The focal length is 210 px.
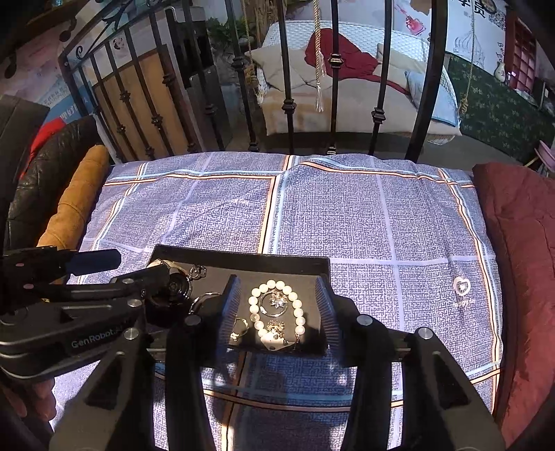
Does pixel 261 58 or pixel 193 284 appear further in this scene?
pixel 261 58

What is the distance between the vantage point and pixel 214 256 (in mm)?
223

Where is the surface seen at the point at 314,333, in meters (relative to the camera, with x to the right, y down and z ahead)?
(0.039, 0.110, 0.193)

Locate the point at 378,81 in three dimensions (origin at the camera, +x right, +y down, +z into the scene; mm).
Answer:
(584, -812, 913)

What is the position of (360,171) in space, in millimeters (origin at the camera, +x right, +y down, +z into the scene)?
(136, -85, 319)

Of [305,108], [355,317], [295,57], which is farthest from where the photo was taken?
[295,57]

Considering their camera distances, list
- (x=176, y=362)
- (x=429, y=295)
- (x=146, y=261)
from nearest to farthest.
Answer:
1. (x=176, y=362)
2. (x=429, y=295)
3. (x=146, y=261)

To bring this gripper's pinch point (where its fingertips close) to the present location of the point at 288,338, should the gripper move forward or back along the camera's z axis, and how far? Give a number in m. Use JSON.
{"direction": "forward", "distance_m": 0.061}

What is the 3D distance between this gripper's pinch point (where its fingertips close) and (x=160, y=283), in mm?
86

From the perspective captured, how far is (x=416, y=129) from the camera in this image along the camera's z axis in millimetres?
421

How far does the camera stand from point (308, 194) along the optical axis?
0.996 ft

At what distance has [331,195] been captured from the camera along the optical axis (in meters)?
0.298

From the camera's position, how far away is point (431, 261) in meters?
0.217

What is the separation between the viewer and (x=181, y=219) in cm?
29.4

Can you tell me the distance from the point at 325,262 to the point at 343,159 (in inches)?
8.10

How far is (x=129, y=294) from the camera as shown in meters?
0.095

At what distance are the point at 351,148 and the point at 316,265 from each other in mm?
1125

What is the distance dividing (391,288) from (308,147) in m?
1.103

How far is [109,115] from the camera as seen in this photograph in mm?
580

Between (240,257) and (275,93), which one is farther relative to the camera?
(275,93)

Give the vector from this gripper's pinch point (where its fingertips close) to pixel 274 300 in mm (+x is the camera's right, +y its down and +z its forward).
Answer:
(-3, 44, 88)

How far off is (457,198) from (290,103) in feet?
1.402

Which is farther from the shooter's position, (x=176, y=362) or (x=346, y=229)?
(x=346, y=229)

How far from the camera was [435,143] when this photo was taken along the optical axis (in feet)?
2.771

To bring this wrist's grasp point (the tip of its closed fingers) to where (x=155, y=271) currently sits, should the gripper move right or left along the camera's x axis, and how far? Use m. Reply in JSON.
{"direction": "left", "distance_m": 0.088}

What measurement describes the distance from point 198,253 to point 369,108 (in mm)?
960

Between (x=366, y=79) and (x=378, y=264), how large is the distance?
118.9cm
